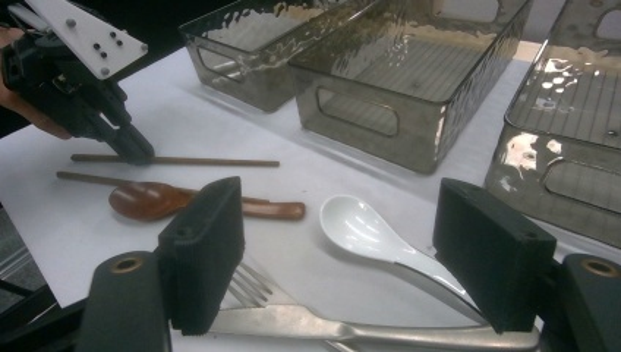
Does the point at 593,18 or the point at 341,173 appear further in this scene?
the point at 593,18

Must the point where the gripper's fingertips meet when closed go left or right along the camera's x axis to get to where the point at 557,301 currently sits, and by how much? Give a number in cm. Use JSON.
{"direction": "right", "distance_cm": 4.0}

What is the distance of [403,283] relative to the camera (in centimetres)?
21.8

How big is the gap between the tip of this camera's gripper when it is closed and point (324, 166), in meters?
0.195

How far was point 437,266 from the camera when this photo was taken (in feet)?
0.690

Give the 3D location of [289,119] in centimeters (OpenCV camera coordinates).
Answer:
(-2.4, -6.5, 36.7)

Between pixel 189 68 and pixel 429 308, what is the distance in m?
0.466

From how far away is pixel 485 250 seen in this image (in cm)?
7.6

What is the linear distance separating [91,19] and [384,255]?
0.283 metres

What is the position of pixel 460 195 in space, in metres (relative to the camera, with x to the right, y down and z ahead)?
(0.040, 0.005, 0.085)

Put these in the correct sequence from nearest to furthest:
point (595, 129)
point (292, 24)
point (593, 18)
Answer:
point (595, 129) → point (593, 18) → point (292, 24)

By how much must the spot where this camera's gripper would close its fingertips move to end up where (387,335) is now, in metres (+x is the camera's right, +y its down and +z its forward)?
(0.037, 0.088, 0.076)

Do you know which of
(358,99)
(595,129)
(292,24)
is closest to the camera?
(358,99)

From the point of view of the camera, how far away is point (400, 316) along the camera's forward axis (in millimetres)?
204

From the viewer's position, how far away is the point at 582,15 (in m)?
0.342

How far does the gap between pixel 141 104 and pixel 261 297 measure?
13.55 inches

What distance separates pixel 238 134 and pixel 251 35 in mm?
212

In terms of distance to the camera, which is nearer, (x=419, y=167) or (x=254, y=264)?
(x=254, y=264)

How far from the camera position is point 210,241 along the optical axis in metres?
0.071

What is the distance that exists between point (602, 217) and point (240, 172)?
283mm

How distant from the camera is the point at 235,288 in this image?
23.2cm

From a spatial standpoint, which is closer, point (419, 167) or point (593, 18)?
point (419, 167)

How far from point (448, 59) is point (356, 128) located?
0.675ft

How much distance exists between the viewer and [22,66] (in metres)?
0.242

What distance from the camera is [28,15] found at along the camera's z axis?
0.256m

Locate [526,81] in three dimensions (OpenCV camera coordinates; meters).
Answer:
(0.161, -0.071, 0.235)

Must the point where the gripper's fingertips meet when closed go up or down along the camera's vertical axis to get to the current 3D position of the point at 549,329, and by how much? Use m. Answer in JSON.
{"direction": "down", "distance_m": 0.024}
